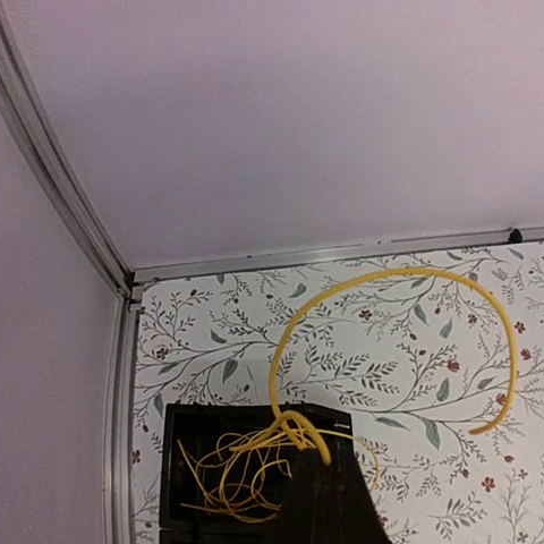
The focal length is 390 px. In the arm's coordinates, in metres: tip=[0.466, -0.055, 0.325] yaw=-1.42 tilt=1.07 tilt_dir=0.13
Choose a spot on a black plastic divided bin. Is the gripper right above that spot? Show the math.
Black plastic divided bin: pixel (196, 425)
Where the gripper would land: (315, 496)
Offset right in the image ~ -0.117 m
Offset up in the image ~ 0.061 m
Image right, in the arm's axes = (cos(yaw), sin(yaw)) = (cos(-1.42), sin(-1.42)) = (0.150, -0.989)
Image up, in the arm's axes = (-sin(yaw), cos(yaw)) = (0.989, 0.150)
Move = offset right * image right + offset up * image up = -0.117 * (0.150, -0.989) + 0.061 * (0.989, 0.150) = (0.043, 0.125) m
Target = tip + move = (0.466, -0.055) + (0.043, 0.125) = (0.509, 0.070) m
Length of the move = sqrt(0.043**2 + 0.125**2) = 0.132 m
Lined up (within 0.02 m)? 0.132 >= 0.02, so no
